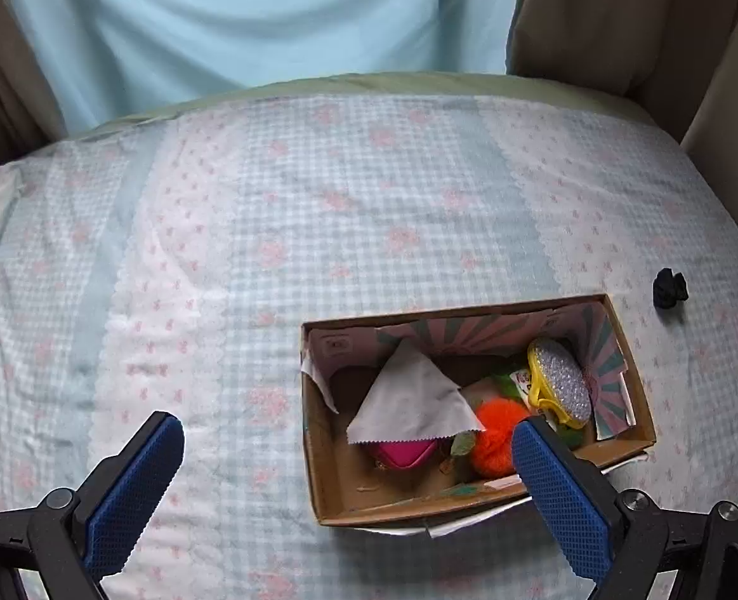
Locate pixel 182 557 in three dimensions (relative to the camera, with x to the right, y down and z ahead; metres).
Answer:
(-0.194, 0.272, 0.312)

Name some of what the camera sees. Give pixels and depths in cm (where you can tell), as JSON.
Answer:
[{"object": "black scrunchie", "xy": [671, 289], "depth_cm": 43.0}, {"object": "grey cloth", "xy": [410, 403], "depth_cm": 35.5}, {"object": "pink pouch", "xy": [403, 455], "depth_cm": 33.8}, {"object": "orange pom-pom", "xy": [499, 435], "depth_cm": 32.7}, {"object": "cardboard box", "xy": [324, 476]}]

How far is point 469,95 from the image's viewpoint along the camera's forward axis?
2.210 feet

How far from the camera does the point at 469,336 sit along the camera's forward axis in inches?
15.24

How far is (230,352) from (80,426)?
231 mm

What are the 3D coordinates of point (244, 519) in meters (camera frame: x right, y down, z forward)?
(-0.125, 0.225, 0.340)

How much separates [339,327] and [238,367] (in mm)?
152

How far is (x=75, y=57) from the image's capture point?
68.5cm

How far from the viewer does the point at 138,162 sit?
601mm

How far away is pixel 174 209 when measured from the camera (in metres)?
0.543

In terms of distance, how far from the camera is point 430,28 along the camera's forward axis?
83.5 cm

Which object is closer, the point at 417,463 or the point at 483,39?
the point at 417,463

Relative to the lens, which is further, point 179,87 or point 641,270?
point 179,87

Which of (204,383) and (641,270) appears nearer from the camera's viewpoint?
(204,383)

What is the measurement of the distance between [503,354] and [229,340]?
0.318 metres

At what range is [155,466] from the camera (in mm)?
90

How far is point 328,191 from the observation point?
552 mm

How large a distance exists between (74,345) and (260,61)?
0.820m
